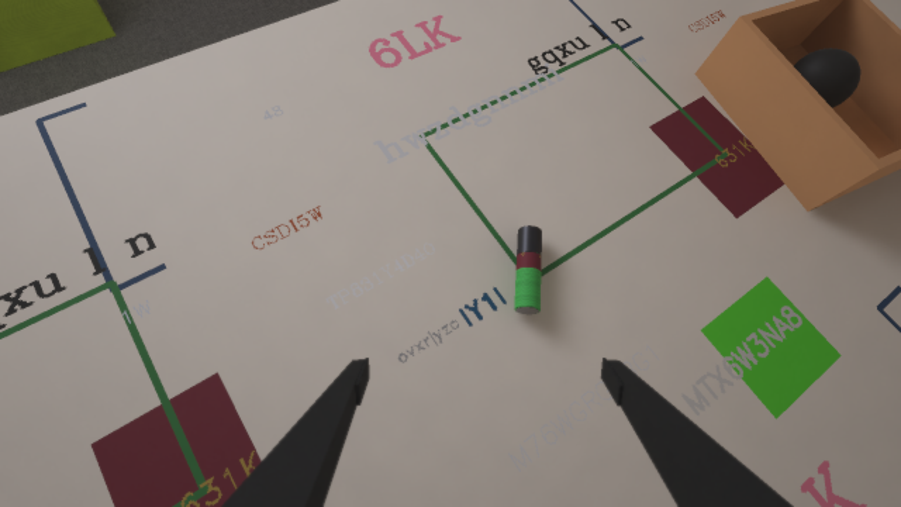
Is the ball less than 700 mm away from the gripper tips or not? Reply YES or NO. YES
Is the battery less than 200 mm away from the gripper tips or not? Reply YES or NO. YES
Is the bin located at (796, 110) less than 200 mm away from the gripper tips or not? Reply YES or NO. NO
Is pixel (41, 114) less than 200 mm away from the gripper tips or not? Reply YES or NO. NO
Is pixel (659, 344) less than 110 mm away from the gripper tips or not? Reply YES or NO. NO
